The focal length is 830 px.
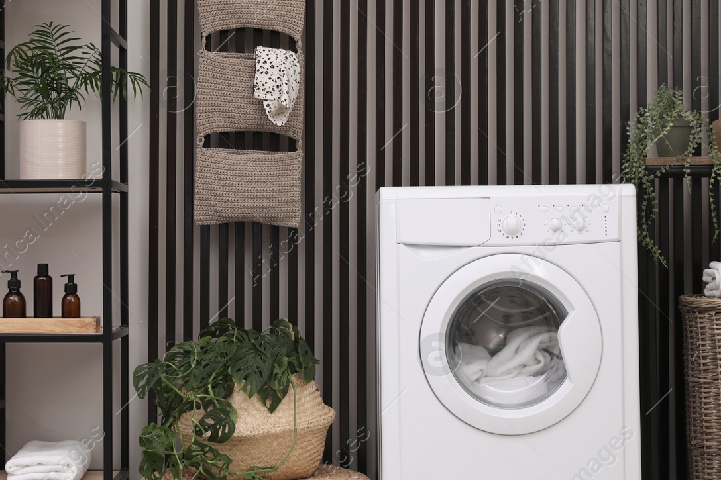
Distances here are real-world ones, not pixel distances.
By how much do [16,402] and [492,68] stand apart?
188 cm

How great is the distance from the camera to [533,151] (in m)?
2.72

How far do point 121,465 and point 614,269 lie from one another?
62.9 inches

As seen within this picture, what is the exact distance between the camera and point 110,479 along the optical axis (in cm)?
228

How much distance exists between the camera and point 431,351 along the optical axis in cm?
222

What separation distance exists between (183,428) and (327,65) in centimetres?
122

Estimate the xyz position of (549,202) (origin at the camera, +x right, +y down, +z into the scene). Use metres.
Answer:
(0.50, -0.10, 2.25)

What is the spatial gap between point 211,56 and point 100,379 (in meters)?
1.09

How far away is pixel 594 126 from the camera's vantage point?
274 cm

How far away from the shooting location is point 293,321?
2685 mm

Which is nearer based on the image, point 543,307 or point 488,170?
point 543,307

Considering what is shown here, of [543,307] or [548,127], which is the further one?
[548,127]

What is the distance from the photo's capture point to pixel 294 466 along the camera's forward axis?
2.27 meters

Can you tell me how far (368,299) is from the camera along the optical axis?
2690mm

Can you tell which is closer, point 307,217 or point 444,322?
point 444,322

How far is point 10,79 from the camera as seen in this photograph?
245cm

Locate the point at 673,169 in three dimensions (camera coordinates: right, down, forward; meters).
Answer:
(0.90, -0.20, 2.45)

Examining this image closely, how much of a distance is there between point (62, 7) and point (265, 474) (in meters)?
1.61

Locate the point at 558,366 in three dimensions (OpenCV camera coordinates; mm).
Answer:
(530, 340, 2283)

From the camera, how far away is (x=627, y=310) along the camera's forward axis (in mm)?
2284

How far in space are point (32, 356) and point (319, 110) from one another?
1.22 metres
